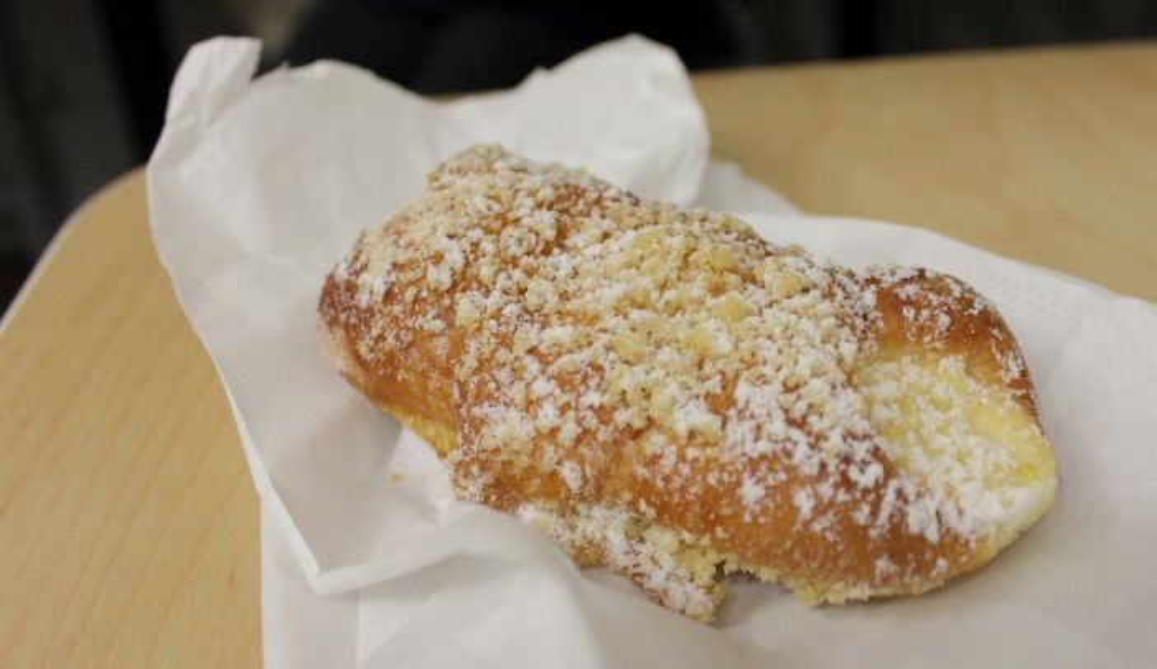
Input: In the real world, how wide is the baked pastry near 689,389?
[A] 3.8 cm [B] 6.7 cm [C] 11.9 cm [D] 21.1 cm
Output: [B]
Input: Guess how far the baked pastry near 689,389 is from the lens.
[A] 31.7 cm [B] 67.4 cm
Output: [A]
